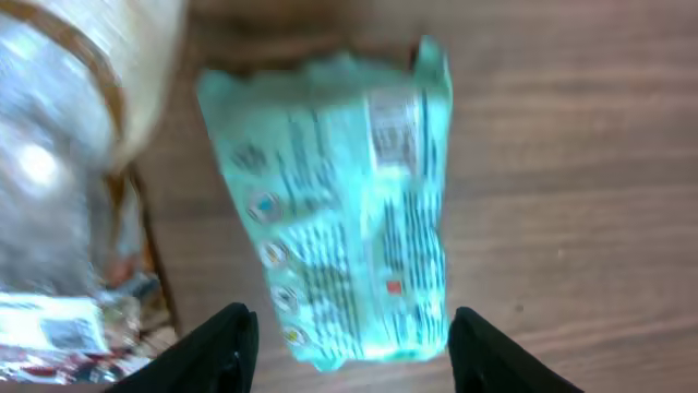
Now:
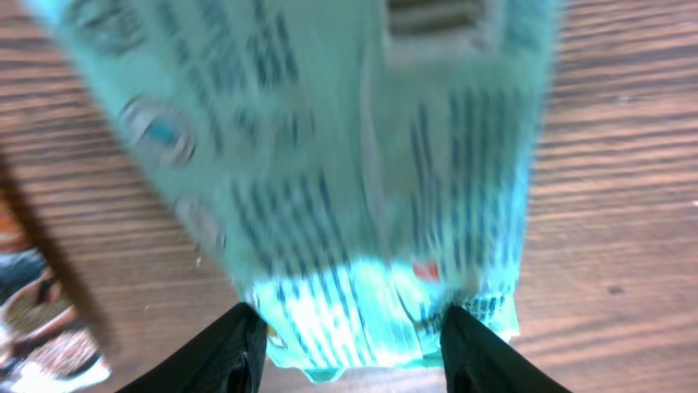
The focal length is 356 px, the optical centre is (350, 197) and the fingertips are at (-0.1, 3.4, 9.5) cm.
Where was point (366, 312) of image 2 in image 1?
[360, 317]
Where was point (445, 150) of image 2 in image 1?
[401, 218]
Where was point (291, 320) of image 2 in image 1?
[312, 323]
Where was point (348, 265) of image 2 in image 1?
[350, 283]
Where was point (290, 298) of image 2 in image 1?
[316, 305]
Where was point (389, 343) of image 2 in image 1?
[374, 341]
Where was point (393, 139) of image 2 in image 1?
[378, 211]
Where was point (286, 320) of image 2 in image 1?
[309, 322]
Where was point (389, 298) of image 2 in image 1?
[374, 307]
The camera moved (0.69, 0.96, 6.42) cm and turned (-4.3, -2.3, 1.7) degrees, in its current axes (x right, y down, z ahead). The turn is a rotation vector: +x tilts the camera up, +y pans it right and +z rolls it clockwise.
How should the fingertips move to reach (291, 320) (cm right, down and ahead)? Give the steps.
In image 1: (312, 323)
Lens distortion: small
Corrected for the turn = (312, 323) rotated by (4.3, 2.3, -1.7) degrees = (330, 294)
Shift in x = 330 - 291 = 39 px
Pixels from centre = 330 - 350 = -20 px
Depth = (focal length * move right - pixels from centre * move ahead) / shift = (356 * 0.69 - (-20) * 6.42) / 39 = (245.64 - (-128.4)) / 39 = 374.04 / 39 = 9.6 cm
Right of the camera = (x - centre x) * depth / focal length = (291 - 350) * 9.6 / 356 = -1.6 cm
Down from the camera = (y - centre y) * depth / focal length = (320 - 197) * 9.6 / 356 = 3.3 cm
Offset = (right, down, depth) - fingertips = (-1.6, 3.3, 9.6) - (-0.1, 3.4, 9.5) = (-1.5, -0.1, 0.1) cm
Would closing now pinch that exact spot? yes
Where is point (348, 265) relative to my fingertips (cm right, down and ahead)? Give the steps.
In image 1: (350, 283)
Lens distortion: small
Corrected for the turn = (350, 283) rotated by (4.3, 2.3, -1.7) degrees = (366, 255)
Shift in x = 366 - 348 = 18 px
Pixels from centre = 366 - 350 = 16 px
Depth = (focal length * move right - pixels from centre * move ahead) / shift = (356 * 0.69 - 16 * 6.42) / 18 = (245.64 - 102.72) / 18 = 142.92 / 18 = 7.9 cm
Right of the camera = (x - centre x) * depth / focal length = (348 - 350) * 7.9 / 356 = 0.0 cm
Down from the camera = (y - centre y) * depth / focal length = (265 - 197) * 7.9 / 356 = 1.5 cm
Offset = (right, down, depth) - fingertips = (0.0, 1.5, 7.9) - (-0.1, 3.4, 9.5) = (0.1, -1.9, -1.6) cm
Would closing now pinch that exact spot? no
